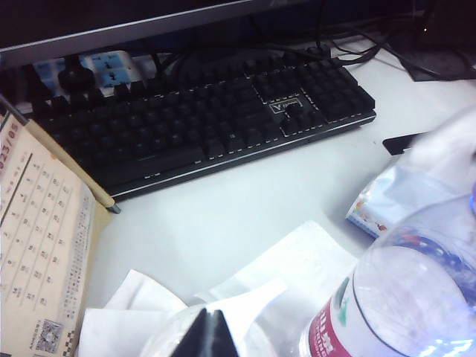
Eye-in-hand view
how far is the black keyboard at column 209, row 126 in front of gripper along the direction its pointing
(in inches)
Around 11.5 inches forward.

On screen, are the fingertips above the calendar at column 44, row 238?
No.

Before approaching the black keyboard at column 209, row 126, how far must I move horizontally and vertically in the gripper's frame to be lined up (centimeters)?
Move the gripper 3.3 centimeters left and 5.2 centimeters down.

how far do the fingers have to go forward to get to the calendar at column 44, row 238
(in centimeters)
About 12.1 centimeters, forward only.

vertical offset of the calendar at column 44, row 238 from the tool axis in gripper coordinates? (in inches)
The gripper's vertical error to the calendar at column 44, row 238, expressed in its own frame, is 2.8 inches down.

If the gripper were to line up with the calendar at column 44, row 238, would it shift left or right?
Easy: left.

